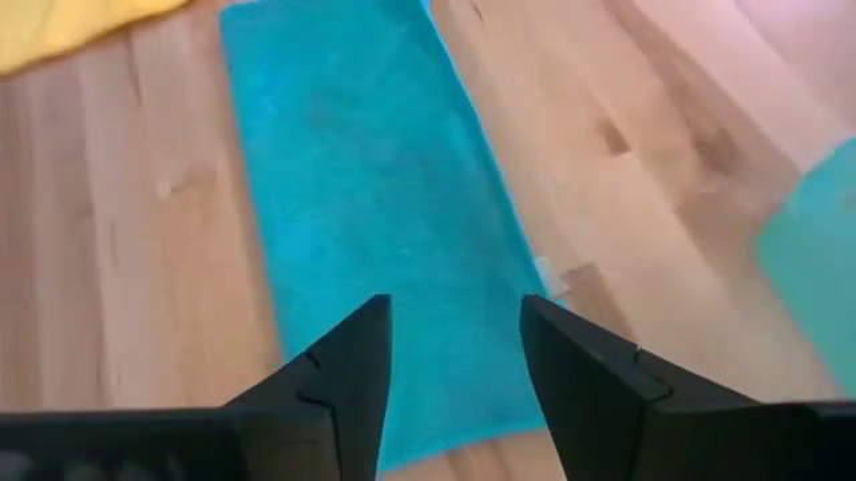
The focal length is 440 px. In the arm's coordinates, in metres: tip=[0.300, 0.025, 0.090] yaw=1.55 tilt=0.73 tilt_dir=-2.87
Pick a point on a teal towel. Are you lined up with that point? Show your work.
Teal towel: pixel (384, 209)
Spot straight below the gripper: (503, 348)
Gap right in the image ~ -0.061 m
Gap up in the image ~ 0.075 m
Image right, in the arm's axes = (cos(yaw), sin(yaw)) = (cos(1.55), sin(1.55)) = (0.021, 1.000)
Image up, in the arm's axes = (-sin(yaw), cos(yaw)) = (-1.000, 0.021)
Move = gap right * image right + gap up * image up = -0.061 * (0.021, 1.000) + 0.075 * (-1.000, 0.021) = (-0.076, -0.059) m
Target = tip + move = (0.300, 0.025) + (-0.076, -0.059) = (0.224, -0.034) m
Distance to move = sqrt((-0.076)**2 + (-0.059)**2) = 0.096 m
Lined up (within 0.02 m)? 0.096 >= 0.02, so no
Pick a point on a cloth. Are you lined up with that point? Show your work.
Cloth: pixel (46, 26)
Spot straight below the gripper: (503, 348)
Gap right in the image ~ -0.345 m
Gap up in the image ~ 0.252 m
Image right, in the arm's axes = (cos(yaw), sin(yaw)) = (cos(1.55), sin(1.55)) = (0.021, 1.000)
Image up, in the arm's axes = (-sin(yaw), cos(yaw)) = (-1.000, 0.021)
Move = gap right * image right + gap up * image up = -0.345 * (0.021, 1.000) + 0.252 * (-1.000, 0.021) = (-0.259, -0.340) m
Target = tip + move = (0.300, 0.025) + (-0.259, -0.340) = (0.041, -0.315) m
Distance to move = sqrt((-0.259)**2 + (-0.340)**2) = 0.427 m
Lined up (within 0.02 m)? 0.427 >= 0.02, so no
